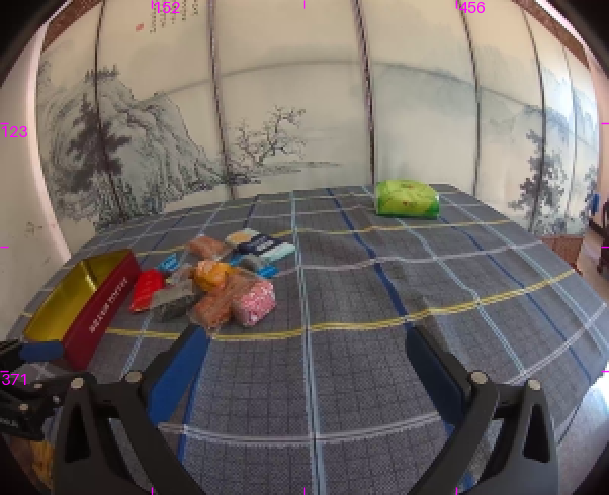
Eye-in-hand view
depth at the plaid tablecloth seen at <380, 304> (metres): 0.25
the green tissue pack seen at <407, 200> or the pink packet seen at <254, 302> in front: pink packet
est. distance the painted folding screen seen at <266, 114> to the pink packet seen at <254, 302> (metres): 0.67
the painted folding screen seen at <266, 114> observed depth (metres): 0.66
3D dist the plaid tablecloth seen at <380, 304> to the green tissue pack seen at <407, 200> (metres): 0.27
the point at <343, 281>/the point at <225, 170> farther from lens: point at <225, 170>
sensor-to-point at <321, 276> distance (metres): 0.31
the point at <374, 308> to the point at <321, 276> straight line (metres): 0.09
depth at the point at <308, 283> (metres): 0.30
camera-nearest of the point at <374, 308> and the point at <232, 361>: point at <232, 361>
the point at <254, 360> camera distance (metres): 0.20
